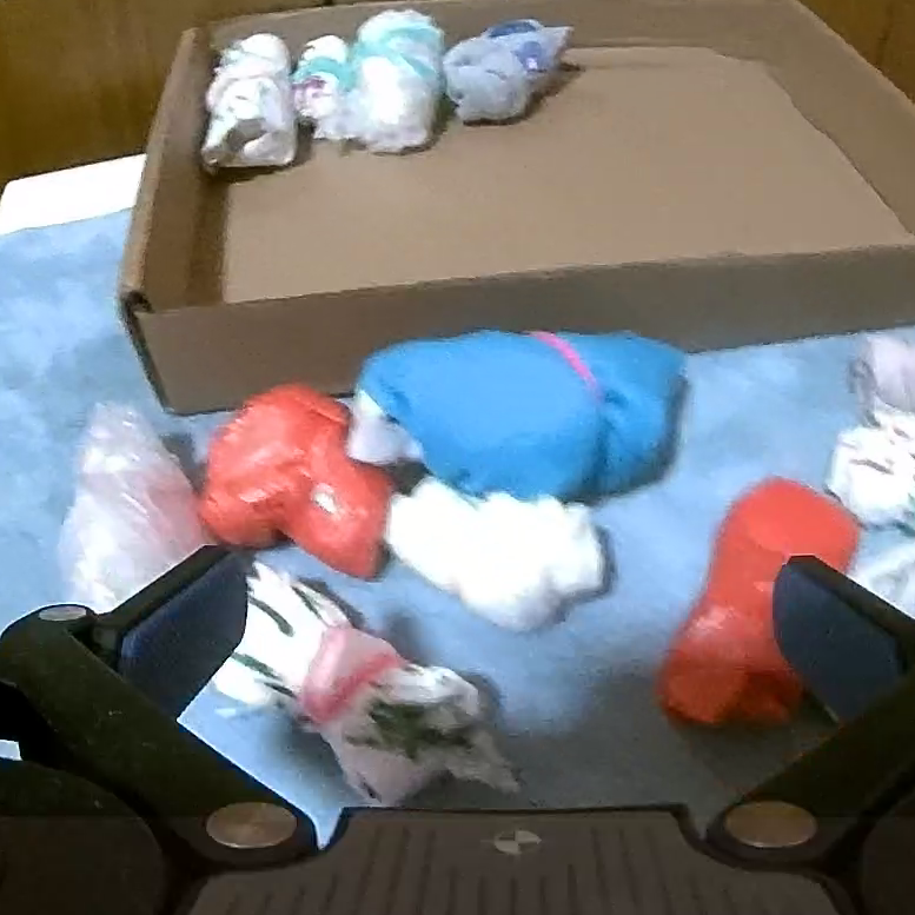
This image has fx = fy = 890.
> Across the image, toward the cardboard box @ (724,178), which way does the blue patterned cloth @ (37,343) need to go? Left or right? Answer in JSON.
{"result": "right"}
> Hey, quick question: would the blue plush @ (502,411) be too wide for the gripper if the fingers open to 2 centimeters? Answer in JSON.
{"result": true}
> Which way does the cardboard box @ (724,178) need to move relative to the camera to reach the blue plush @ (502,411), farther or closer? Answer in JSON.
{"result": "closer"}
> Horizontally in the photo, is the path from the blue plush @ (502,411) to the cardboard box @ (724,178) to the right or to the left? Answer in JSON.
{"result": "right"}
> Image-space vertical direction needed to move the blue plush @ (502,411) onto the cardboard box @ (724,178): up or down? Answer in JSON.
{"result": "up"}
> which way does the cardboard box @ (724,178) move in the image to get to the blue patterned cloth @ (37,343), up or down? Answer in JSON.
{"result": "down"}
